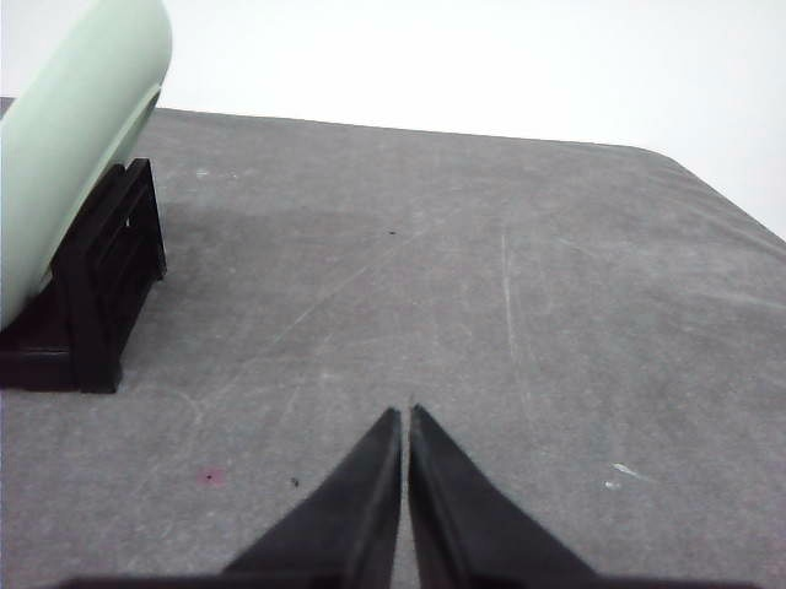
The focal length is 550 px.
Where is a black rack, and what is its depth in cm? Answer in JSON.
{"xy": [64, 344], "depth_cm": 26.8}
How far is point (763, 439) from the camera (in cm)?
29.6
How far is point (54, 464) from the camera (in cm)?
24.2
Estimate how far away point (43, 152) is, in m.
0.197
